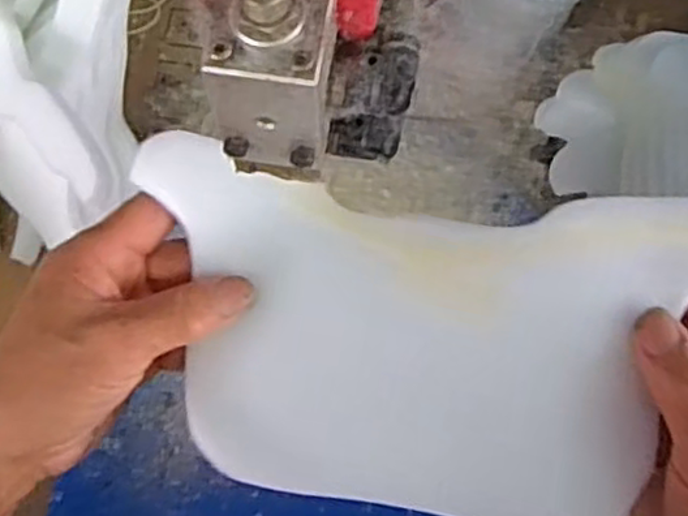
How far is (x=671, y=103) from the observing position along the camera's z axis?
480 mm

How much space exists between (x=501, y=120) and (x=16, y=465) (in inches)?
15.48

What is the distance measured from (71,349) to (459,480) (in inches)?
6.29

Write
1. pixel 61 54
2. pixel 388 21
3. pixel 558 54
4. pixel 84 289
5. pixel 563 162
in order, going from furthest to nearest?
pixel 558 54
pixel 563 162
pixel 61 54
pixel 84 289
pixel 388 21

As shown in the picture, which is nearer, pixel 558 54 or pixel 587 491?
pixel 587 491

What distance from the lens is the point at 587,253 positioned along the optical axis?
340mm

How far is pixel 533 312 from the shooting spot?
1.124ft

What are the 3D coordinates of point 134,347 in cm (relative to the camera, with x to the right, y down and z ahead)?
(-8.1, 3.5, 32.4)

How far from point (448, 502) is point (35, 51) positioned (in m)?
0.34

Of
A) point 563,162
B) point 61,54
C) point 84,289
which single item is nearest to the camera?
point 84,289

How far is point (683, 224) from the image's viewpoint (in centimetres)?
33.7

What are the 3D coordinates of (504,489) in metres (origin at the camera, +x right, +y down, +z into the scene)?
(0.063, 0.091, 0.336)

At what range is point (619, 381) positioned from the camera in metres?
0.34

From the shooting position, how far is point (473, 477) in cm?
33.8

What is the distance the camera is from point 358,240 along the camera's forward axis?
1.159 ft

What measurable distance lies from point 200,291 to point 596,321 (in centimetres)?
15.9

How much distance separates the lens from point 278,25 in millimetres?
232

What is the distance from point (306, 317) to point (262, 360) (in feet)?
0.08

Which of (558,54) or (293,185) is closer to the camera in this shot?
(293,185)

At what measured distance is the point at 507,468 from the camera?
33.8 centimetres

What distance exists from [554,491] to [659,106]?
0.834ft

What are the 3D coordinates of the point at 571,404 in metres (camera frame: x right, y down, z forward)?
(0.090, 0.058, 0.339)
